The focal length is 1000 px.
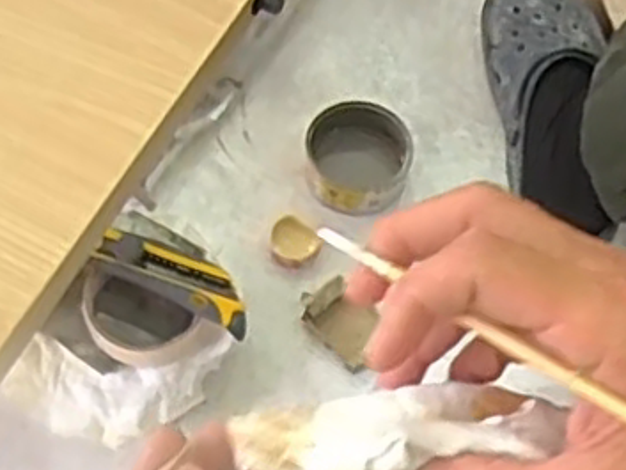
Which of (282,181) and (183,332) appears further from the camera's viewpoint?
(282,181)

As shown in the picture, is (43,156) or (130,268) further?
(130,268)

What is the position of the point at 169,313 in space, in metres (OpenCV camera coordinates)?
(-0.102, 0.056, 0.712)

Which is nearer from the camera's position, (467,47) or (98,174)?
(98,174)

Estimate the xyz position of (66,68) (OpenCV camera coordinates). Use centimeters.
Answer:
(-10.9, -7.4, 43.6)

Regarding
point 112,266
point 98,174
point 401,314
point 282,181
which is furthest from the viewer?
point 282,181

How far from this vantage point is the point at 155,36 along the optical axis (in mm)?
444

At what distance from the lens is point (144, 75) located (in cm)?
43.5

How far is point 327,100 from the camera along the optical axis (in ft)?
2.85

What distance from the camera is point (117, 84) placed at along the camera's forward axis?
0.43 metres

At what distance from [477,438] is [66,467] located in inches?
18.58

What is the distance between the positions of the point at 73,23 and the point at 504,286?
0.26 metres

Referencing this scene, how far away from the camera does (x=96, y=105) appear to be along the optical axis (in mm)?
426

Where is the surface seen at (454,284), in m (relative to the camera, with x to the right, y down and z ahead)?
(0.039, 0.014, 0.280)

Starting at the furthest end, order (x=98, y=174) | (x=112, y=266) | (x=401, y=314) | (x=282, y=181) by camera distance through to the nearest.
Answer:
(x=282, y=181) > (x=112, y=266) > (x=98, y=174) > (x=401, y=314)

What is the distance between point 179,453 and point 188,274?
0.36m

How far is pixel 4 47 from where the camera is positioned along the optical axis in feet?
1.45

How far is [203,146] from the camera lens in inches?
32.81

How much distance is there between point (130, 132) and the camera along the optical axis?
420 mm

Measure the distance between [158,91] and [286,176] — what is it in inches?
15.99

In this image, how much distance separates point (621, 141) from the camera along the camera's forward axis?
2.185 ft

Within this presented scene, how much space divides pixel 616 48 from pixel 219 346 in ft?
1.12

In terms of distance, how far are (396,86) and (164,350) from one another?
1.093 ft
